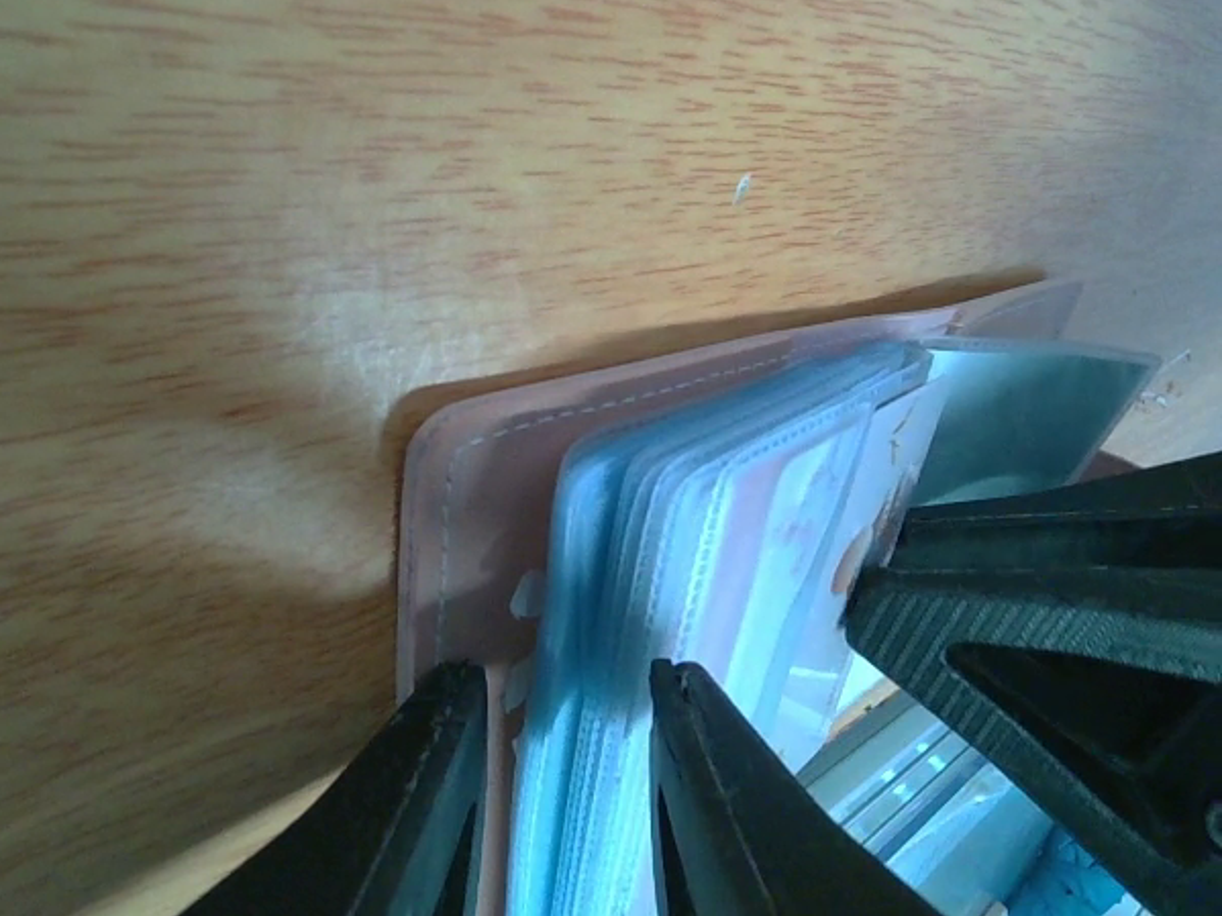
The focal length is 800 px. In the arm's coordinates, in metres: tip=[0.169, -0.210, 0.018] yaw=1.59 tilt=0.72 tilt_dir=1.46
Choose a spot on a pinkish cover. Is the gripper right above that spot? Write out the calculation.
Pinkish cover: pixel (468, 490)
Where the gripper would land: (568, 705)
Offset right in the image ≈ -0.006 m
Offset up in the image ≈ 0.030 m
Image right, in the arm's axes = (cos(yaw), sin(yaw)) = (cos(1.59), sin(1.59)) = (-0.019, 1.000)
Image up, in the arm's axes = (-sin(yaw), cos(yaw)) = (-1.000, -0.019)
Move = offset right × image right + offset up × image up = -0.006 × (-0.019, 1.000) + 0.030 × (-1.000, -0.019) = (-0.030, -0.007) m
Target = tip + move = (0.169, -0.210) + (-0.030, -0.007) = (0.139, -0.217) m
Distance to move = √((-0.030)² + (-0.007)²) = 0.031 m
Lined up (within 0.02 m)? 0.031 ≥ 0.02, so no
